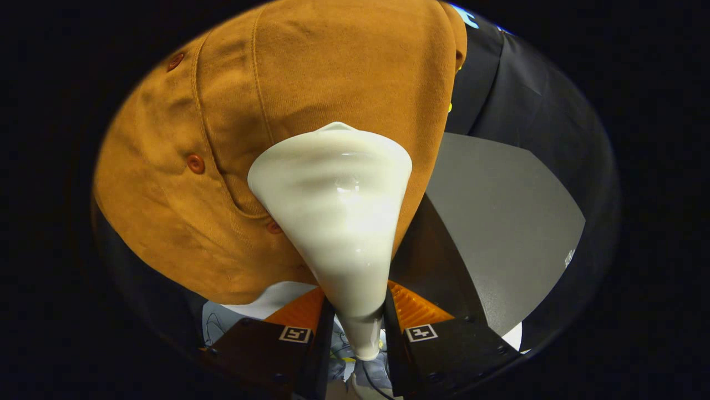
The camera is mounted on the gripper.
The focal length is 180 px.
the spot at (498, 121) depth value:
60 cm
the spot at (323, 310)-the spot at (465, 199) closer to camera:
The spot at (323, 310)
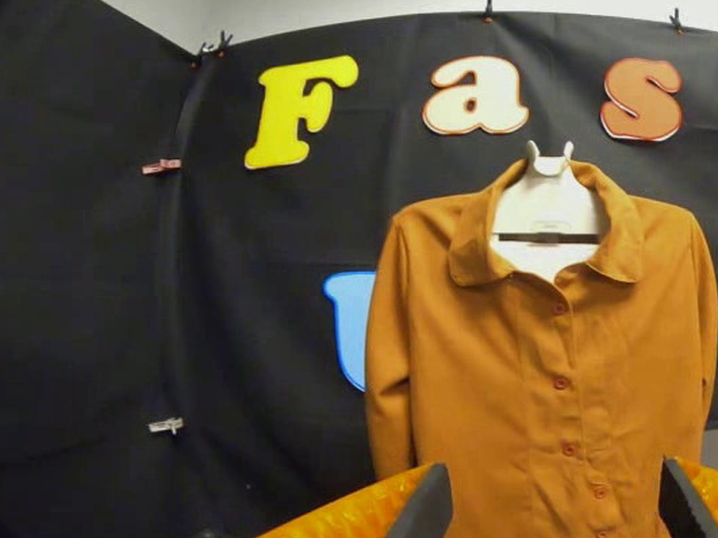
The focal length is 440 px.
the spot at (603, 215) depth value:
47 cm
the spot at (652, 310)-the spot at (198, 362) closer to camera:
The spot at (652, 310)
